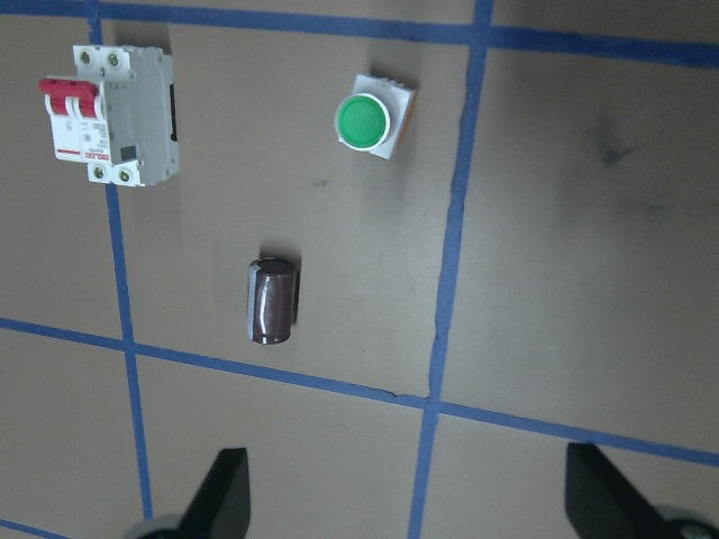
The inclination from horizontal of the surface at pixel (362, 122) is 1°.
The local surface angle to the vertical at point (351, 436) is 90°.
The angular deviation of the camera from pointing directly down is 24°.
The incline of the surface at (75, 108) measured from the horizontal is 13°.
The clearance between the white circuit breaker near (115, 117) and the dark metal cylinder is 0.075m.
